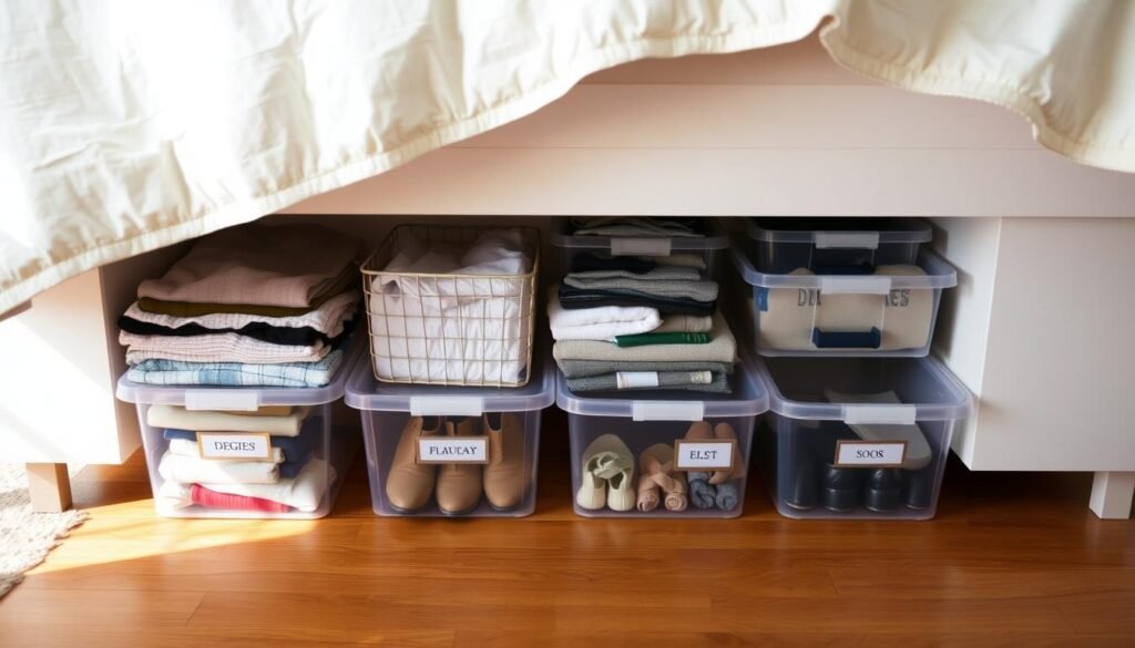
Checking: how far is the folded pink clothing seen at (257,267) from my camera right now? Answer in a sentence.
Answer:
The folded pink clothing seen at (257,267) appears at a camera distance of 229.6 centimetres.
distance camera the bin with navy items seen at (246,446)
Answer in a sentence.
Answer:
The bin with navy items seen at (246,446) appears at a camera distance of 218.3 centimetres.
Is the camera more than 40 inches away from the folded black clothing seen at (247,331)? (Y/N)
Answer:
Y
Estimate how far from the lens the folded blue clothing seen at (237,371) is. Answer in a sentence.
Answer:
The camera is separated from the folded blue clothing seen at (237,371) by 217.4 centimetres.
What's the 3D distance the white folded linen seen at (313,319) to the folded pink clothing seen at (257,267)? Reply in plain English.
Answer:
Straight-line distance, the white folded linen seen at (313,319) to the folded pink clothing seen at (257,267): 18.8 centimetres.
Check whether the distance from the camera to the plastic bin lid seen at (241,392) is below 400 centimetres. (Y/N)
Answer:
Y
